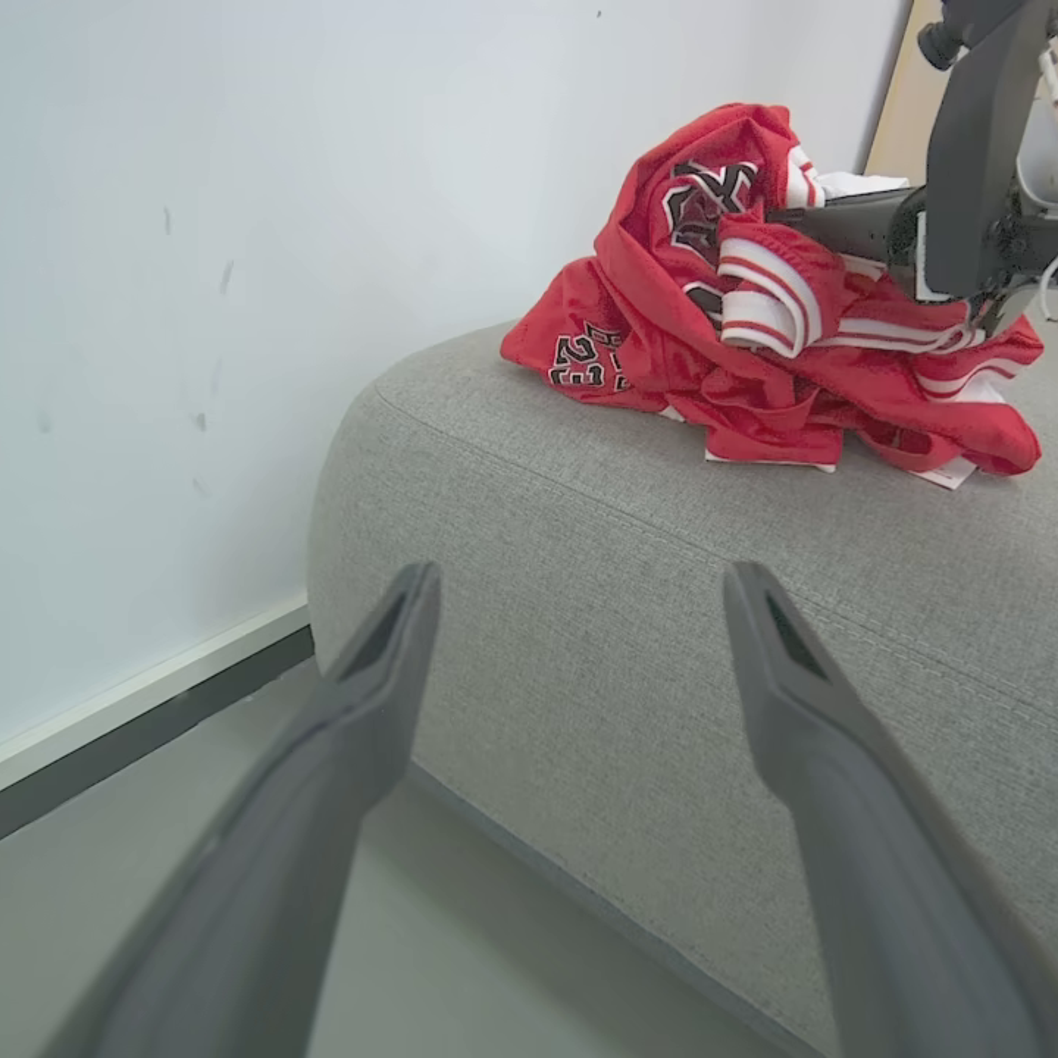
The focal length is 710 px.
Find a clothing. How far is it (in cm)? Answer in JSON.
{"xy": [728, 328], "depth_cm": 31.0}
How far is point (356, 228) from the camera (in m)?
0.510
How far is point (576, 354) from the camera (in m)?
0.374
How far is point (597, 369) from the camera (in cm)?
37.1
